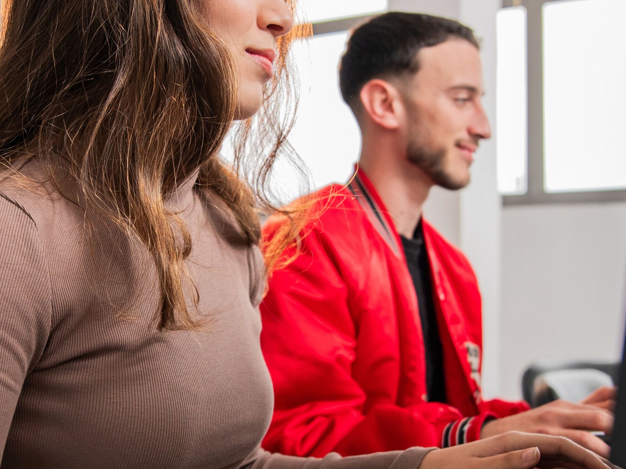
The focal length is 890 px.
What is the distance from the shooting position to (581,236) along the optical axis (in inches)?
178

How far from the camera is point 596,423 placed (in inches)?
41.7

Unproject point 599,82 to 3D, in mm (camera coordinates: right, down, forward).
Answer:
(1392, -746, 4650)

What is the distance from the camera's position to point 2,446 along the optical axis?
0.59 m

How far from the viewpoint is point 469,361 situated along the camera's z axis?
176 centimetres

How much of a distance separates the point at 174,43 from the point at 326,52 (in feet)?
15.2

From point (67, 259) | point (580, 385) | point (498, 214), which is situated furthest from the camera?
point (498, 214)

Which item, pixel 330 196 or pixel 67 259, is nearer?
pixel 67 259

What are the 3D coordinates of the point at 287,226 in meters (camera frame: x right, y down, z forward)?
(-0.04, -0.01, 1.22)

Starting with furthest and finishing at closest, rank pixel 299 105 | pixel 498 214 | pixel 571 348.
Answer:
1. pixel 571 348
2. pixel 498 214
3. pixel 299 105

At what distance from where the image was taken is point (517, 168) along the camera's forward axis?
4738 millimetres

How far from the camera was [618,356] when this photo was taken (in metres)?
0.44

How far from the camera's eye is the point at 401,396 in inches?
64.8

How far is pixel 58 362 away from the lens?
680 mm

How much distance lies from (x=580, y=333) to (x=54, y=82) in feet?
13.3

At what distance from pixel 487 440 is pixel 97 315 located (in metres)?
0.39

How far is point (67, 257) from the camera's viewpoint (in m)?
0.68

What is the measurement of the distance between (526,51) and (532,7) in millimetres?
223

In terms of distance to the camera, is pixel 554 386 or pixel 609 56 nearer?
pixel 554 386

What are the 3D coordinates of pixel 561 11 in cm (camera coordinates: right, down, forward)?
(124, -113, 476)

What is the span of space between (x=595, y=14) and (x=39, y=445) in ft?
14.8

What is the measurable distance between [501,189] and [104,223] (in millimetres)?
4177

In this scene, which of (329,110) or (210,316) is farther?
(329,110)
